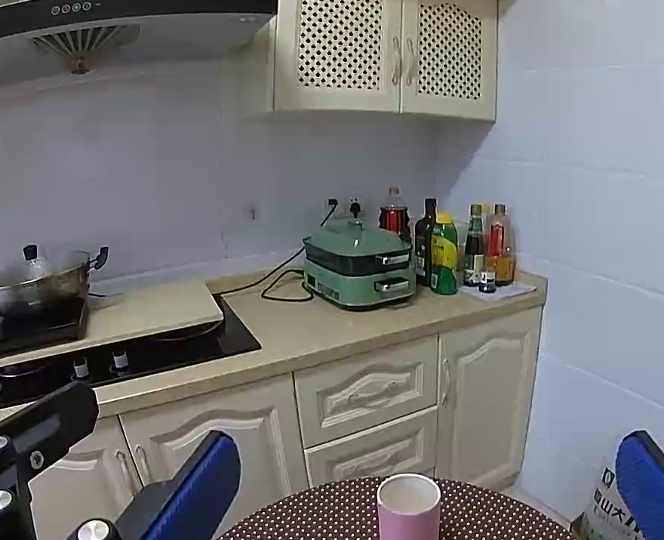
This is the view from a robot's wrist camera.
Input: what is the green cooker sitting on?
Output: it's sitting on the beige kitchen counter.
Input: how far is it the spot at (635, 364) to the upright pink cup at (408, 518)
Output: 0.88 m
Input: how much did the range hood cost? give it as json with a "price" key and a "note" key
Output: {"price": null, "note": "can't tell the price from the photo"}
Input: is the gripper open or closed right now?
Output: it's open
